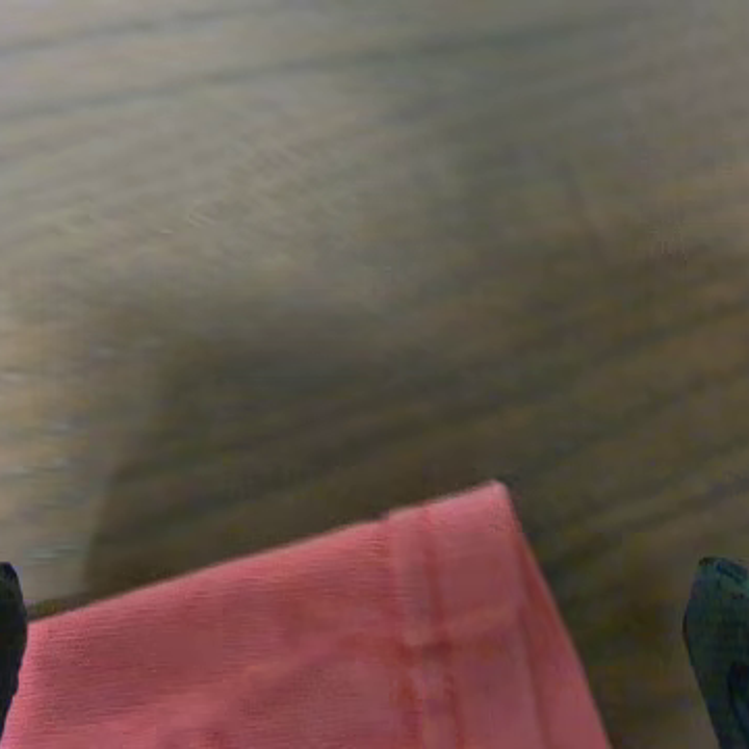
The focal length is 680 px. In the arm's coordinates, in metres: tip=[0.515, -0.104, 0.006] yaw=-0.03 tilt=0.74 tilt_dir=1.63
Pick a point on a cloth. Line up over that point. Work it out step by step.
Cloth: at (371, 637)
Where the gripper would land: (355, 615)
Error right in the picture ≈ 0.002 m
Error up in the picture ≈ -0.003 m
Picture right, in the arm's axes = (cos(yaw), sin(yaw)) = (cos(-0.03), sin(-0.03)) = (1.000, -0.030)
Picture up, in the arm's axes = (-sin(yaw), cos(yaw)) = (0.030, 1.000)
Move = error right · picture right + error up · picture up = 0.002 · (1.000, -0.030) + (-0.003) · (0.030, 1.000) = (0.002, -0.003) m
New position = tip + move = (0.515, -0.104) + (0.002, -0.003) = (0.517, -0.107) m
Length of the move = √(0.002² + (-0.003)²) = 0.004 m
Lined up before the move (within 0.02 m)? 0.004 < 0.02, so yes
